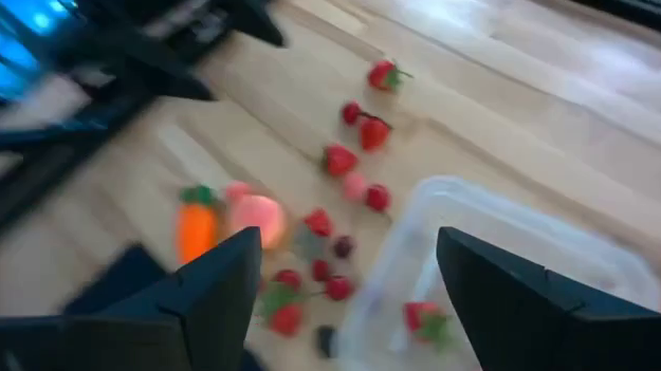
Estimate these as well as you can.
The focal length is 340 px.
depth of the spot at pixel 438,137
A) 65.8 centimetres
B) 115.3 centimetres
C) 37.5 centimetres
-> C) 37.5 centimetres
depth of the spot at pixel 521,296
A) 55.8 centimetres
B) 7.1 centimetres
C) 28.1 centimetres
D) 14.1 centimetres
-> B) 7.1 centimetres
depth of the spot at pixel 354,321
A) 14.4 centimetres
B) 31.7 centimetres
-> B) 31.7 centimetres
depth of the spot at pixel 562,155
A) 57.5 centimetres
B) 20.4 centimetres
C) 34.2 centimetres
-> C) 34.2 centimetres
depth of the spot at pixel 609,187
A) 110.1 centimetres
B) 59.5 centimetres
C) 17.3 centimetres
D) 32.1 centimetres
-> D) 32.1 centimetres
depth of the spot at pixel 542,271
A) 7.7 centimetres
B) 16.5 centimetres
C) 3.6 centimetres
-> A) 7.7 centimetres
